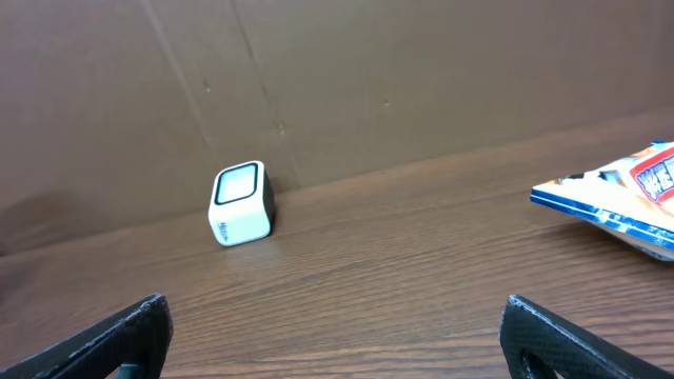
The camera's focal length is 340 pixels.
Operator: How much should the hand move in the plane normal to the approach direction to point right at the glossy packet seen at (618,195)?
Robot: Right: 0.245 m, then down: 0.056 m.
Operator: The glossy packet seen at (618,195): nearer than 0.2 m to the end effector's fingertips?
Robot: No.
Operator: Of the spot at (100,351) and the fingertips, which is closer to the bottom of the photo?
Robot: The spot at (100,351).
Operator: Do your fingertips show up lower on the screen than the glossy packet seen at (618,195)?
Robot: Yes.
